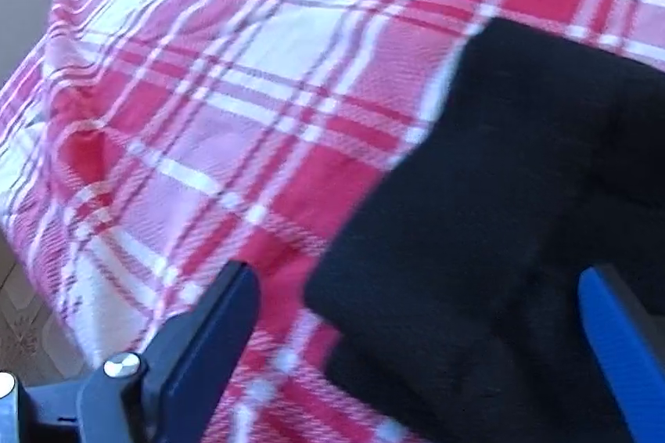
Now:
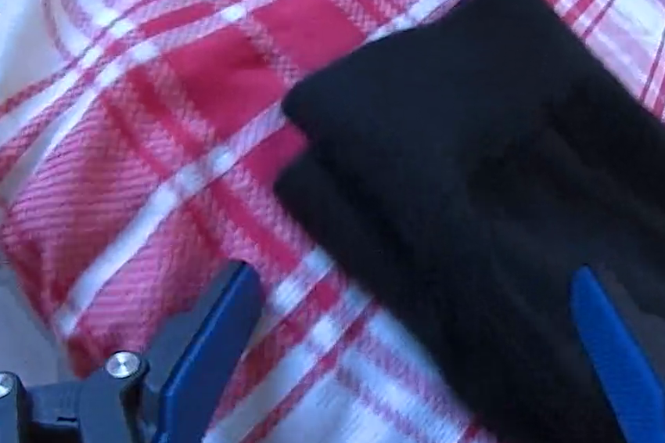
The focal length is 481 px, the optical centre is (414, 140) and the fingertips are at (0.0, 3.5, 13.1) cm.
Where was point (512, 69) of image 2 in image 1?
[519, 142]
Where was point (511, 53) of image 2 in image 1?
[512, 123]
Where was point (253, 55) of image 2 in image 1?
[284, 248]
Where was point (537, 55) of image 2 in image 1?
[535, 110]
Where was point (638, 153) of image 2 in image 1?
out of view
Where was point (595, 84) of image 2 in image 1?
[630, 97]
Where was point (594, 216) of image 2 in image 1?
out of view
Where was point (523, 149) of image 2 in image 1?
[563, 233]
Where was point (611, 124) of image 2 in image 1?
out of view
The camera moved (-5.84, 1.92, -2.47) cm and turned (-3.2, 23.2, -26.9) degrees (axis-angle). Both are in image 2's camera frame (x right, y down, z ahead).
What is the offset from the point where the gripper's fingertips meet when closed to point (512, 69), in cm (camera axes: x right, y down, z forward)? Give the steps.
Same point in image 1: (519, 142)
Lens distortion: small
With the camera's turn undone = (519, 142) rotated by (3.2, -23.2, 26.9) degrees = (323, 117)
Parallax in x = 323 − 512 = -189 px
Pixels from centre = 323 − 414 = -91 px
Depth = (focal length × move right − pixels from centre × move ahead) ÷ parallax = (481 × (-5.84) − (-91) × (-2.47)) ÷ (-189) = (-2809.04 − 224.77) ÷ (-189) = -3033.81 ÷ (-189) = 16.1 cm
Right of the camera ≈ 3.4 cm
Down from the camera ≈ -2.5 cm
From the fingertips = (right, down, depth) − fingertips = (3.4, -2.5, 16.1) − (0.0, 3.5, 13.1) = (3.4, -6.0, 3.0) cm
Between the fingers? no
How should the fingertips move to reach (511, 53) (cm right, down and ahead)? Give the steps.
Same point in image 1: (512, 123)
Lens distortion: small
With the camera's turn undone = (512, 123) rotated by (3.2, -23.2, 26.9) degrees = (325, 97)
Parallax in x = 325 − 511 = -186 px
Pixels from centre = 325 − 414 = -89 px
Depth = (focal length × move right − pixels from centre × move ahead) ÷ parallax = (481 × (-5.84) − (-89) × (-2.47)) ÷ (-186) = (-2809.04 − 219.83) ÷ (-186) = -3028.87 ÷ (-186) = 16.3 cm
Right of the camera = (x − centre x) × depth ÷ focal length = (511 − 414) × 16.3 ÷ 481 = 3.3 cm
Down from the camera = (y − centre y) × depth ÷ focal length = (53 − 140) × 16.3 ÷ 481 = -2.9 cm
From the fingertips = (right, down, depth) − fingertips = (3.3, -2.9, 16.3) − (0.0, 3.5, 13.1) = (3.3, -6.4, 3.2) cm
Between the fingers? no
